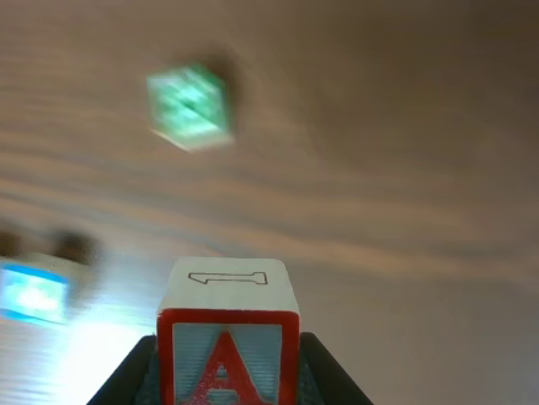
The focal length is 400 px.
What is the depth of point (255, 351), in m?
0.081
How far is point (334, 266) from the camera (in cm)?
23.2
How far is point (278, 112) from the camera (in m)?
0.227
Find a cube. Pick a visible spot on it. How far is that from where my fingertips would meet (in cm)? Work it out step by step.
Where the fingertips would meet: pixel (220, 366), depth ~ 9.5 cm
Cube: pixel (229, 308), depth ~ 8.0 cm
Ahead = object depth - fingertip depth = 8.0 - 9.5 = -1.5 cm
Right of the fingertips ~ 0.2 cm
Down from the fingertips ~ -1.7 cm
Total distance = sqrt(ahead**2 + right**2 + down**2) = sqrt((-1.5)**2 + 0.2**2 + (-1.7)**2) = 2.3 cm
